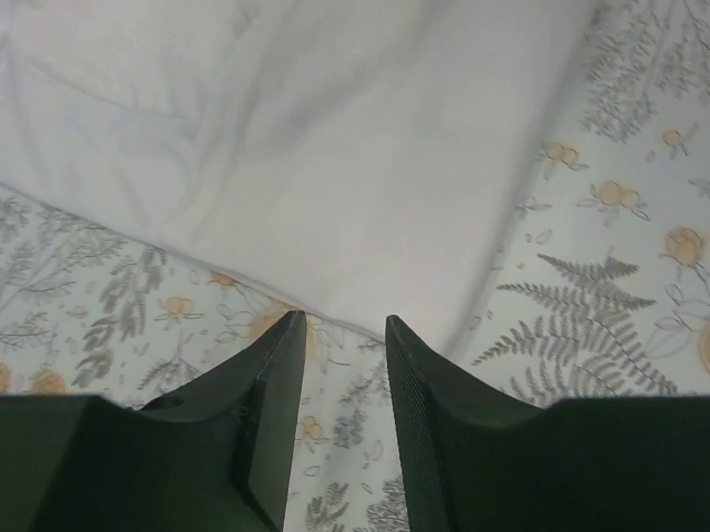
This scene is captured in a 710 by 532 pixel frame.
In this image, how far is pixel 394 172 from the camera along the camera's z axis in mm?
251

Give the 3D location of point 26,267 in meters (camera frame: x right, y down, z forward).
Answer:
(-0.215, -0.002, 0.289)

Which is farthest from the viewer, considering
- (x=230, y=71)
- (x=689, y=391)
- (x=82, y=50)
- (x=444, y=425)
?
(x=82, y=50)

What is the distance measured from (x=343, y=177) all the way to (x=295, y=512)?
0.629ft

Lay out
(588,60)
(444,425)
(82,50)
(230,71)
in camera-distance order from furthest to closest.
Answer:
1. (82,50)
2. (230,71)
3. (588,60)
4. (444,425)

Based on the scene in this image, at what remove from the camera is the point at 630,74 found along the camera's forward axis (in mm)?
233

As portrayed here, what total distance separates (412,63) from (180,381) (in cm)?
23.5

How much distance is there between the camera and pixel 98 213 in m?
0.283

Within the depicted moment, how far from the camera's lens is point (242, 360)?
100 millimetres

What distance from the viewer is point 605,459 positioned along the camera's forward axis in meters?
0.031

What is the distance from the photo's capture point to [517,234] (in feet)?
0.772

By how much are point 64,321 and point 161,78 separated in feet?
0.563

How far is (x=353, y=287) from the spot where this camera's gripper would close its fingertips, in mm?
99

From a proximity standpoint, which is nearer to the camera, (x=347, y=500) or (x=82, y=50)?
(x=347, y=500)

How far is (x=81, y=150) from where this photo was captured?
291mm

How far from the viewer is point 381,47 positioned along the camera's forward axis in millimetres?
260

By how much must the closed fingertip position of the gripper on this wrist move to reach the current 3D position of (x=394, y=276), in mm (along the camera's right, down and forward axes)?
(28, -14, 95)

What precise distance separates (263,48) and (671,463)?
0.978 ft

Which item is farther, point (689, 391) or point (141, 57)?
point (141, 57)

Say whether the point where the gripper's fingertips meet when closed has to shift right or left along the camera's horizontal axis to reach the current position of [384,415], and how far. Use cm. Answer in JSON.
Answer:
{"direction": "right", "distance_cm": 2.2}

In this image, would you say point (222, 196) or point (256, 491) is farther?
point (222, 196)

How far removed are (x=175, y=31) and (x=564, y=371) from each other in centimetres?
31.7

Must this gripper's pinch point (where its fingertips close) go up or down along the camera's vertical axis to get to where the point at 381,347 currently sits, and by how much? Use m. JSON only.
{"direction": "down", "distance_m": 0.025}

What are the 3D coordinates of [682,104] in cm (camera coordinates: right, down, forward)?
(17.8, -8.7, 22.7)

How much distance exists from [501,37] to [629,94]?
3.01 inches

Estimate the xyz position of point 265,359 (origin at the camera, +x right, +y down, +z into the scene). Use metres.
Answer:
(-0.019, 0.021, 0.100)

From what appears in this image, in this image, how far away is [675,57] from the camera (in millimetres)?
230
